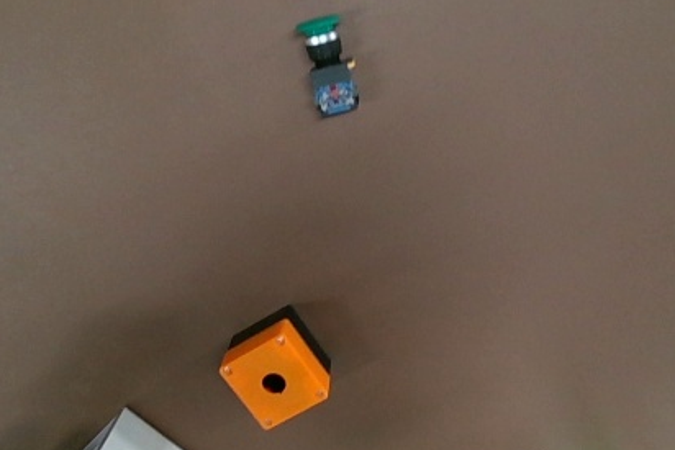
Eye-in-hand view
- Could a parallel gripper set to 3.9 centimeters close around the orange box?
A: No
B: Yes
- A: No
